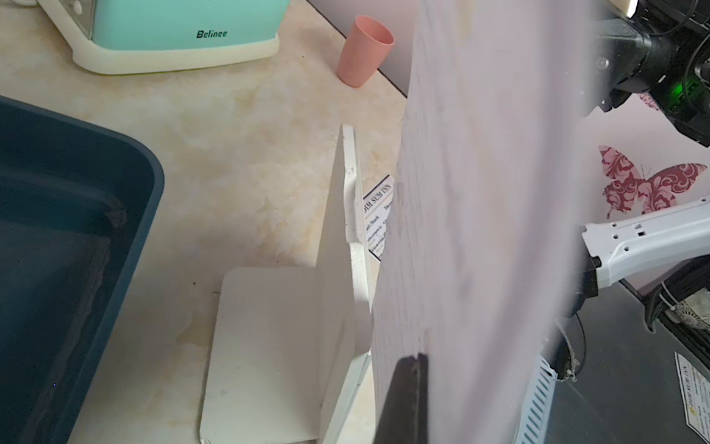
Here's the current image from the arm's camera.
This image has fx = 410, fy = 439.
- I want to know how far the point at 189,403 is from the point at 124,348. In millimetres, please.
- 66 millimetres
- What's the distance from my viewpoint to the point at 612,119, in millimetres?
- 674 millimetres
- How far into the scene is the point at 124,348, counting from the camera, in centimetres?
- 37.9 centimetres
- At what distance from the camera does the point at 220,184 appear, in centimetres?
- 50.3 centimetres
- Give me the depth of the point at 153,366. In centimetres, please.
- 38.2 centimetres
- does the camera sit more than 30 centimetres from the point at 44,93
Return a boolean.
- true
